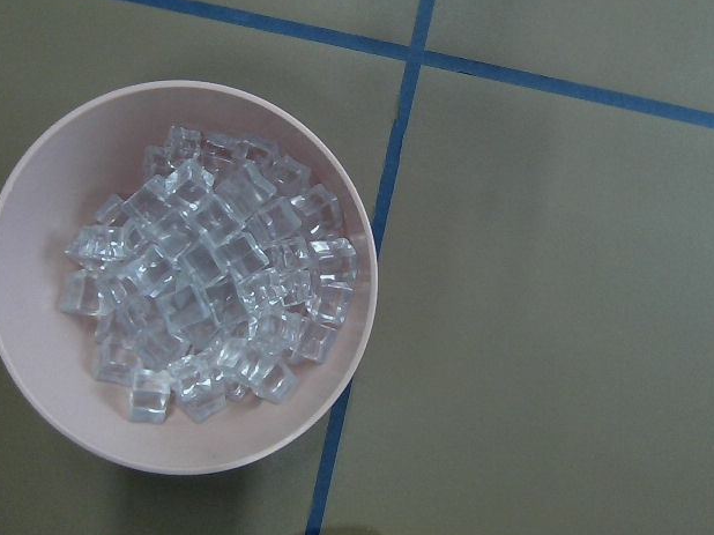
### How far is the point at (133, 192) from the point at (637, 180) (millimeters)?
Best guess: 336 millimeters.

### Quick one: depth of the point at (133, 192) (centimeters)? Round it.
Maybe 34 centimeters.

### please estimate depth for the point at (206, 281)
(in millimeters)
Around 311 millimeters.

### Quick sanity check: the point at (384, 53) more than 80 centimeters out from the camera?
no

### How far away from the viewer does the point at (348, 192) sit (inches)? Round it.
About 11 inches.

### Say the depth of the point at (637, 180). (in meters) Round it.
Roughly 0.37 meters from the viewpoint.

